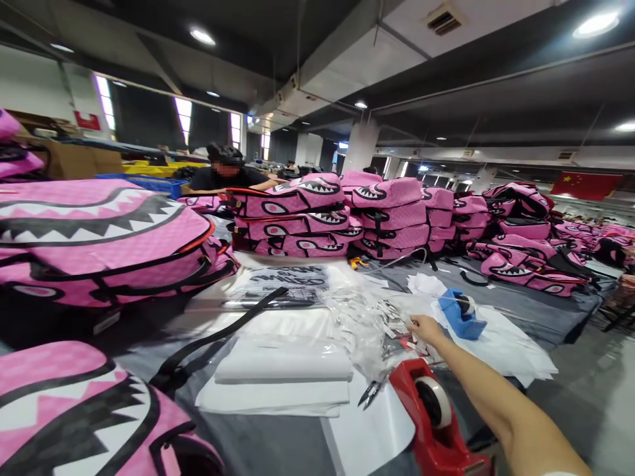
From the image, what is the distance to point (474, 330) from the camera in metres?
0.540

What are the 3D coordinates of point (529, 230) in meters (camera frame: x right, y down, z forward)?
(1.572, -0.082, 1.209)

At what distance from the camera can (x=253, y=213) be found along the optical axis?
915 millimetres

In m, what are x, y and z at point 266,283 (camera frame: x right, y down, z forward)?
(-0.173, 0.219, 0.829)

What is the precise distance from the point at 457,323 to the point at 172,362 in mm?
732

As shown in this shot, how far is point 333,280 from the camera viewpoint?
2.807 ft

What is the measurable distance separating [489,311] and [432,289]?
9.49 inches

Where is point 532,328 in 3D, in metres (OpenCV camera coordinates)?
(0.803, 0.464, 0.602)

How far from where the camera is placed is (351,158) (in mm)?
6913

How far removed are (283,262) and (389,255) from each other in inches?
21.57

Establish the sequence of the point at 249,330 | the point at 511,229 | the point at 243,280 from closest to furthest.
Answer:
the point at 249,330 → the point at 243,280 → the point at 511,229

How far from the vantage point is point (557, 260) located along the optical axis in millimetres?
1087

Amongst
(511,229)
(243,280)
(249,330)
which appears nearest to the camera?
(249,330)

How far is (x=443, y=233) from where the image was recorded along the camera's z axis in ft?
4.071

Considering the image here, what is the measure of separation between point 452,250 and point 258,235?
134.5 centimetres

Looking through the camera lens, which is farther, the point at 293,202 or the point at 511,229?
the point at 511,229

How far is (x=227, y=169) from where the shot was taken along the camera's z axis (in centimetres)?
163.1

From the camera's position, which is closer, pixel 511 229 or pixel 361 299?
pixel 361 299

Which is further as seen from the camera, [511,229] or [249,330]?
[511,229]

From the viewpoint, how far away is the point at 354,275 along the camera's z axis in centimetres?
89.6

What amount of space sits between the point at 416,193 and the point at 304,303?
0.855 m

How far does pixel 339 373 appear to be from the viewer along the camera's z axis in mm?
459

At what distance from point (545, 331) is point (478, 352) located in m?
0.401
